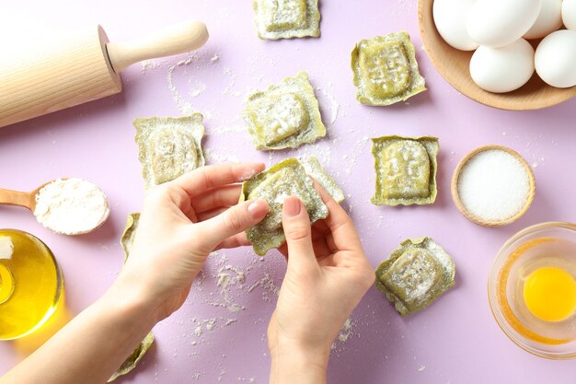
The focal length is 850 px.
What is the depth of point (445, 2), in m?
0.69
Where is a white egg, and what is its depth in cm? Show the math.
Pixel: (502, 66)
Endpoints: (470, 75), (533, 58)
Size in pixels = √((533 − 470)² + (75 − 58)²) = 65 px
Physical size ≈ 5.3 cm
Distance from the camera = focal length × physical size ÷ size in pixels = 850 × 5.3 ÷ 65 = 69.3 cm
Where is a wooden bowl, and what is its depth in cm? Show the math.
Pixel: (480, 219)
Endpoints: (452, 193), (535, 180)
Size in pixels = √((535 − 452)² + (193 − 180)²) = 84 px
Physical size ≈ 7.3 cm
Distance from the camera = focal length × physical size ÷ size in pixels = 850 × 7.3 ÷ 84 = 73.9 cm
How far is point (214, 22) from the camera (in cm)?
77.7
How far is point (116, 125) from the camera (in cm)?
77.3
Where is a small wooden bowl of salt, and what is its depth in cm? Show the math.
Pixel: (493, 186)
Endpoints: (451, 188), (535, 183)
Size in pixels = √((535 − 451)² + (188 − 183)²) = 84 px
Physical size ≈ 7.3 cm
Distance from the camera = focal length × physical size ÷ size in pixels = 850 × 7.3 ÷ 84 = 73.9 cm
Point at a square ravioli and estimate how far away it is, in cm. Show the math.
Pixel: (275, 198)
Endpoints: (254, 250), (300, 164)
Size in pixels = √((300 − 254)² + (250 − 164)²) = 98 px
Physical size ≈ 7.9 cm
Distance from the camera = focal length × physical size ÷ size in pixels = 850 × 7.9 ÷ 98 = 68.5 cm
